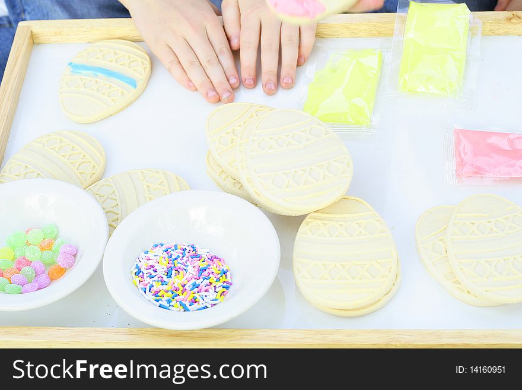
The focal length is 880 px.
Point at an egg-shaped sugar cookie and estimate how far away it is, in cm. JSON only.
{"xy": [294, 163], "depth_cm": 71.7}
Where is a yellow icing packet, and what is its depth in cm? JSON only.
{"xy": [346, 88], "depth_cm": 81.3}
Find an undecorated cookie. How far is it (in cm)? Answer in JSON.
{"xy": [346, 258], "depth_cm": 68.4}
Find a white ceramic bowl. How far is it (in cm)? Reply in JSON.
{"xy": [201, 230], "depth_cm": 71.5}
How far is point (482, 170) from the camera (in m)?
0.76
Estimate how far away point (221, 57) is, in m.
0.87
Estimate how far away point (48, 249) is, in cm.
71.5
